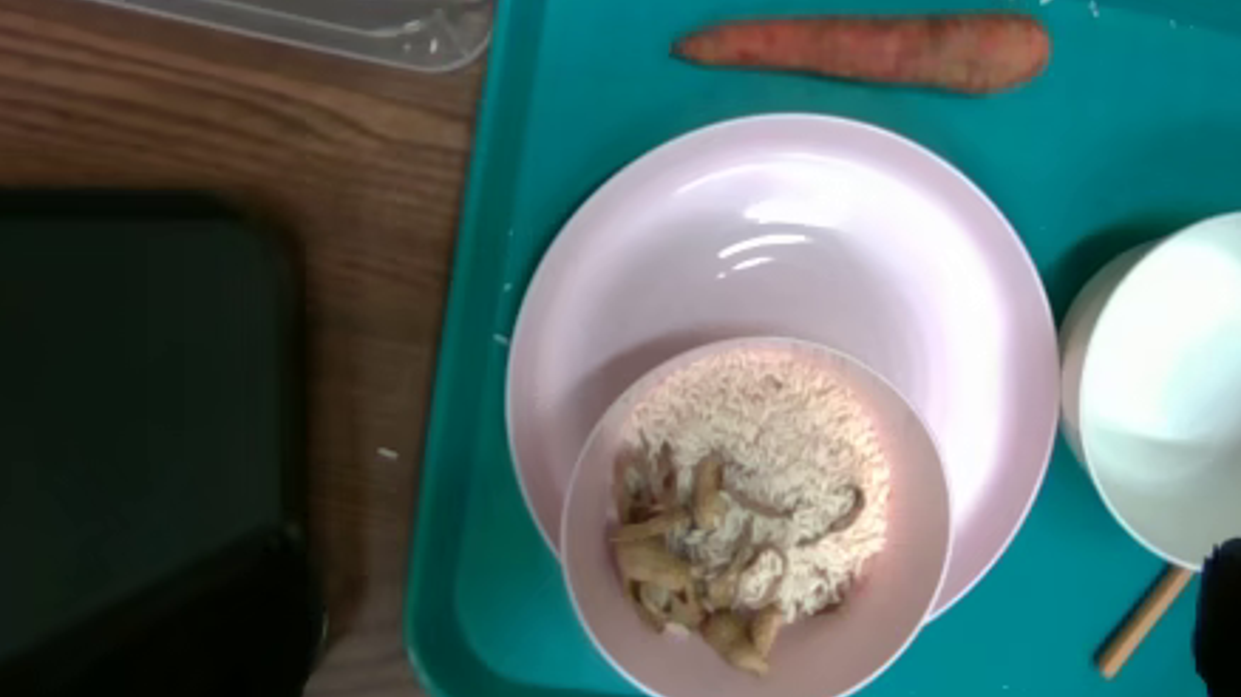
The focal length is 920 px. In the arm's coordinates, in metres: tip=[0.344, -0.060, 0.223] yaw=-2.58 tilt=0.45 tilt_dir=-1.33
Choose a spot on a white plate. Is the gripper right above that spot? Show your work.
White plate: pixel (794, 228)
Where the gripper would land: (660, 325)
Error right in the picture ≈ 0.045 m
Error up in the picture ≈ 0.034 m
Picture right, in the arm's axes = (cos(yaw), sin(yaw)) = (cos(-2.58), sin(-2.58)) = (-0.846, -0.533)
Picture up, in the arm's axes = (-sin(yaw), cos(yaw)) = (0.533, -0.846)
Move = error right × picture right + error up × picture up = 0.045 × (-0.846, -0.533) + 0.034 × (0.533, -0.846) = (-0.020, -0.053) m
New position = tip + move = (0.344, -0.060) + (-0.020, -0.053) = (0.324, -0.113) m
Distance to move = √((-0.020)² + (-0.053)²) = 0.057 m
Lined up (within 0.02 m)? 0.057 ≥ 0.02, so no
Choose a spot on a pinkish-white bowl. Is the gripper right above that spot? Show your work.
Pinkish-white bowl: pixel (837, 647)
Where the gripper would land: (660, 325)
Error right in the picture ≈ 0.057 m
Error up in the picture ≈ -0.103 m
Picture right, in the arm's axes = (cos(yaw), sin(yaw)) = (cos(-2.58), sin(-2.58)) = (-0.846, -0.533)
Picture up, in the arm's axes = (-sin(yaw), cos(yaw)) = (0.533, -0.846)
Move = error right × picture right + error up × picture up = 0.057 × (-0.846, -0.533) + (-0.103) × (0.533, -0.846) = (-0.103, 0.057) m
New position = tip + move = (0.344, -0.060) + (-0.103, 0.057) = (0.241, -0.003) m
Distance to move = √((-0.103)² + 0.057²) = 0.118 m
Lined up (within 0.02 m)? 0.118 ≥ 0.02, so no
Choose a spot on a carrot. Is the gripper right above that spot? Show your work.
Carrot: pixel (976, 52)
Where the gripper would land: (660, 325)
Error right in the picture ≈ 0.100 m
Error up in the picture ≈ 0.092 m
Picture right, in the arm's axes = (cos(yaw), sin(yaw)) = (cos(-2.58), sin(-2.58)) = (-0.846, -0.533)
Picture up, in the arm's axes = (-sin(yaw), cos(yaw)) = (0.533, -0.846)
Move = error right × picture right + error up × picture up = 0.100 × (-0.846, -0.533) + 0.092 × (0.533, -0.846) = (-0.036, -0.131) m
New position = tip + move = (0.344, -0.060) + (-0.036, -0.131) = (0.308, -0.191) m
Distance to move = √((-0.036)² + (-0.131)²) = 0.136 m
Lined up (within 0.02 m)? 0.136 ≥ 0.02, so no
